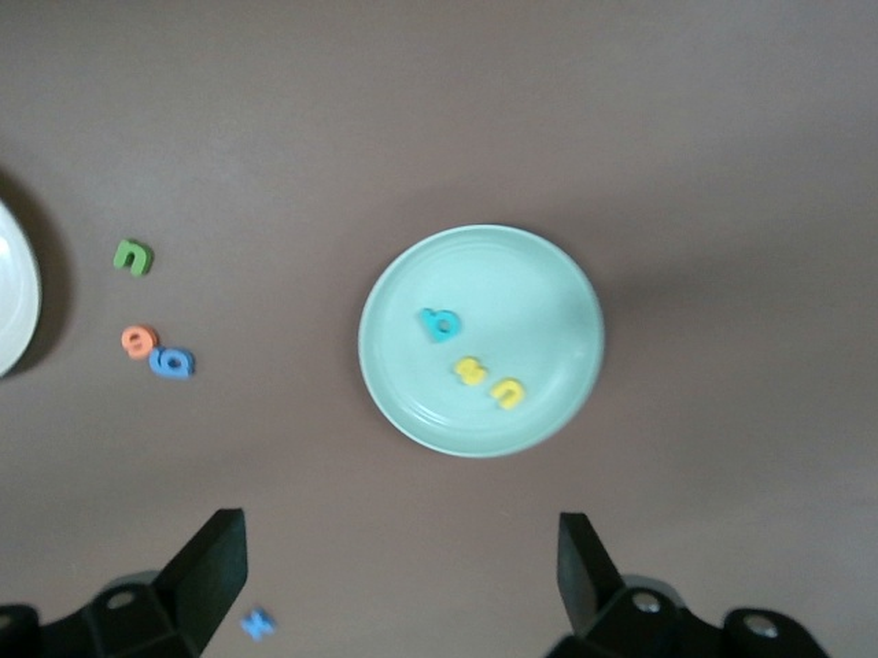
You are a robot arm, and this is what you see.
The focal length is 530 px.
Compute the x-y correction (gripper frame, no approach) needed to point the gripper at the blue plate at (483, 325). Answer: Right 48 mm / up 31 mm
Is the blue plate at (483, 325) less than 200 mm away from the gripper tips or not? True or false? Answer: False
